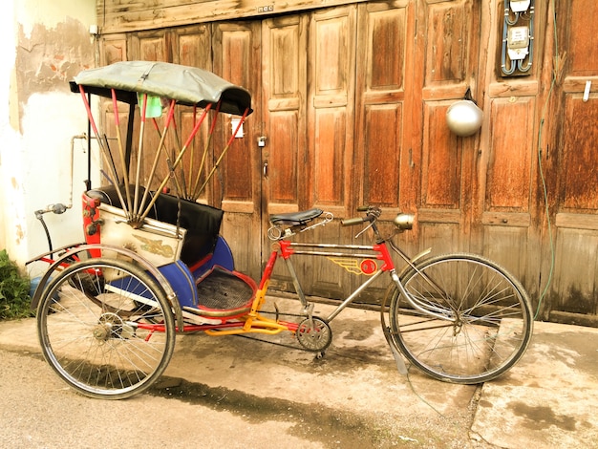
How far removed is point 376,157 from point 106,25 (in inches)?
146

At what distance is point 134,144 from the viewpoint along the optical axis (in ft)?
19.2

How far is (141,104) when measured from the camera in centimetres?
308

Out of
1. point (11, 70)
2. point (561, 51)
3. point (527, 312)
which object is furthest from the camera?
point (11, 70)

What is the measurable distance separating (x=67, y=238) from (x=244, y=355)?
2.91 meters

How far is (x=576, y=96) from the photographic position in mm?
4016

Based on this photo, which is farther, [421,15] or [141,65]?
[421,15]

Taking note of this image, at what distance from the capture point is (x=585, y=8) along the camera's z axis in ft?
12.9

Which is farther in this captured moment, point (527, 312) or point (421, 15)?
point (421, 15)

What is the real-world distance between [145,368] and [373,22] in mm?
3689

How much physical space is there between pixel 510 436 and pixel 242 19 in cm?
458

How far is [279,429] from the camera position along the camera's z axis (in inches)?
109

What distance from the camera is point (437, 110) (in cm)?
445

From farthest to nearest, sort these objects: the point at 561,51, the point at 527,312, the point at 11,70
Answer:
the point at 11,70, the point at 561,51, the point at 527,312

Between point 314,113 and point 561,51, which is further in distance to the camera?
point 314,113

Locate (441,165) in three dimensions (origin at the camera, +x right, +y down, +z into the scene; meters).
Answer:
(1.33, -0.55, 4.48)

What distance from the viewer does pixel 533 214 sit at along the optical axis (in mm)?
4219

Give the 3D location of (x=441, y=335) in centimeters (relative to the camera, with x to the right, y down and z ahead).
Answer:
(119, 93, 404)

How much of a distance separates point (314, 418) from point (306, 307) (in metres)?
0.80

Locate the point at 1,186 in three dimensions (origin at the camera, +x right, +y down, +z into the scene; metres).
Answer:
(-3.14, -0.40, 5.09)

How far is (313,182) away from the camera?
504 cm

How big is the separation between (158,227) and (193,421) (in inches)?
49.2

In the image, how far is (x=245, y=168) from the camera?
5.38 meters
